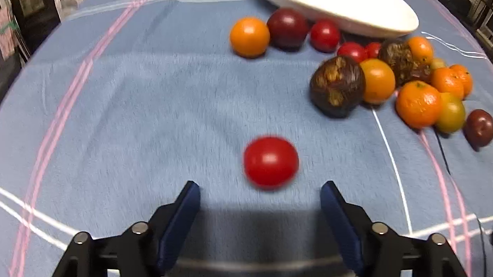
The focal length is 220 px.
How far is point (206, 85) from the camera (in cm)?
16.6
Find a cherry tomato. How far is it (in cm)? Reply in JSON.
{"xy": [250, 32], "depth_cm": 16.8}
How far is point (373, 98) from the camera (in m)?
0.153
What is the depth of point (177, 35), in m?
0.201
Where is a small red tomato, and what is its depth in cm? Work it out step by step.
Position in the image: (270, 158)
Endpoints: (243, 162), (298, 162)
Span in the image = 298 - 243 = 55 px
True span ≈ 2.9 cm
Depth = focal length × true span / span in the image = 220 × 2.9 / 55 = 11.6 cm
